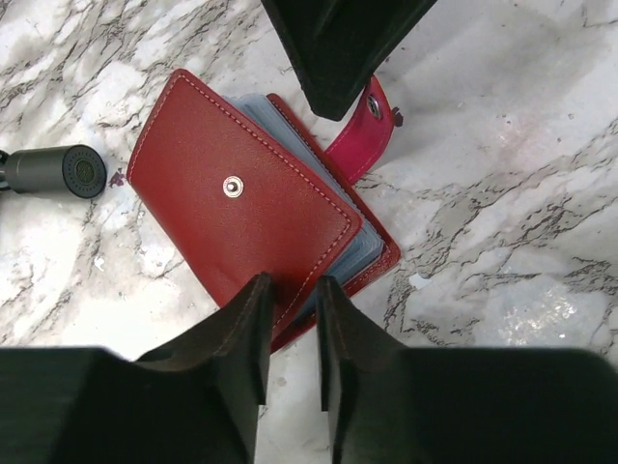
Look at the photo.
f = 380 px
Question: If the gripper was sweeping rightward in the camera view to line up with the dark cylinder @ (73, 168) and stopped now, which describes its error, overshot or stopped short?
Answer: Overshot.

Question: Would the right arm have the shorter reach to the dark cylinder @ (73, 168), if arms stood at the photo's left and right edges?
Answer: No.

